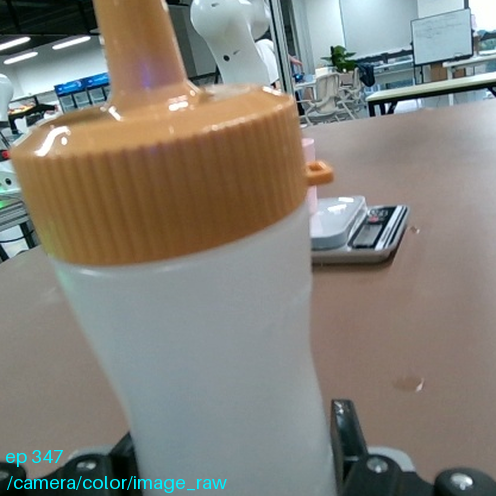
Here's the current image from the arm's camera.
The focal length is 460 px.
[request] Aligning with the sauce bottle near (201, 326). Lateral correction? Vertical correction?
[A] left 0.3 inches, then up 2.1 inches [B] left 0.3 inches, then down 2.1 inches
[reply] [A] left 0.3 inches, then up 2.1 inches
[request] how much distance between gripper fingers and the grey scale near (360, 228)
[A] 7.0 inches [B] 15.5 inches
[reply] [B] 15.5 inches
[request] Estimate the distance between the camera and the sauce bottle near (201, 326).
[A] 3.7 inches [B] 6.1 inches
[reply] [A] 3.7 inches
